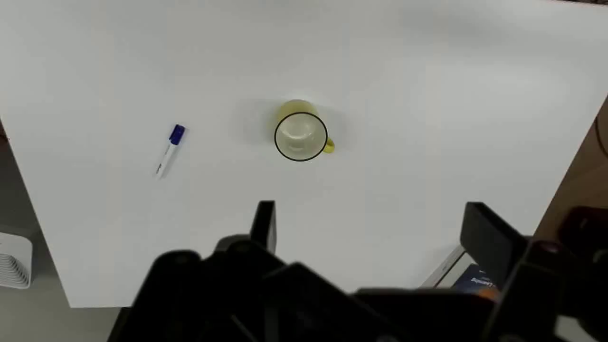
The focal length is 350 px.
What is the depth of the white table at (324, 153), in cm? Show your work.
True span ≈ 121.5 cm
Endpoints: (14, 153), (574, 153)
Span in pixels = 574 - 14 = 560 px
Depth = focal length · true span / span in pixels = 350 · 121.5 / 560 = 75.9 cm
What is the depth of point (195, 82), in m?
0.646
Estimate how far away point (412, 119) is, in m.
0.734
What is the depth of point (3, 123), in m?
0.648
